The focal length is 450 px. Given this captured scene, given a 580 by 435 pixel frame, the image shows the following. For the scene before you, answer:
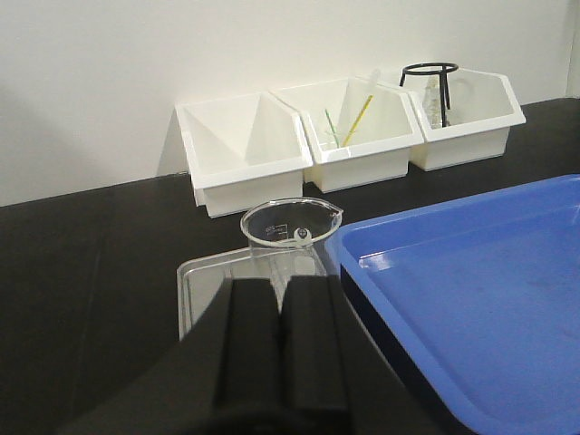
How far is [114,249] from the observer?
0.532 meters

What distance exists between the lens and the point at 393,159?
0.612 meters

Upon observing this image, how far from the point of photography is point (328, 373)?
7.7 centimetres

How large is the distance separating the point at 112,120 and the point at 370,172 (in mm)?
403

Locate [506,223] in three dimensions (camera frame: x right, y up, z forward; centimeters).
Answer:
(24.1, -2.6, 47.7)

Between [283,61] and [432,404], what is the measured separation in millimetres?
585

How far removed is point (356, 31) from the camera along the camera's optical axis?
0.748 metres

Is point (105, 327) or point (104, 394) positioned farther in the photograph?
point (105, 327)

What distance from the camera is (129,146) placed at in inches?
28.30

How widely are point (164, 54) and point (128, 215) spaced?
0.254 m

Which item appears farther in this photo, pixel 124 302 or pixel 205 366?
pixel 124 302

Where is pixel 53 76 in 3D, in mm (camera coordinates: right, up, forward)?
(-330, 179, 654)

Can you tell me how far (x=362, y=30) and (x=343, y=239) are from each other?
1.498 ft

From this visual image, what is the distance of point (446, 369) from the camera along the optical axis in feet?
1.036

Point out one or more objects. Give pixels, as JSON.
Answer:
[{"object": "clear shallow tray", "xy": [204, 289]}, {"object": "clear beaker", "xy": [290, 234]}]

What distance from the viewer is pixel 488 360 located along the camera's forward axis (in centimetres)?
31.9

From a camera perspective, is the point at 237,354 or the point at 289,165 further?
the point at 289,165

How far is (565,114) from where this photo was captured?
80.5cm
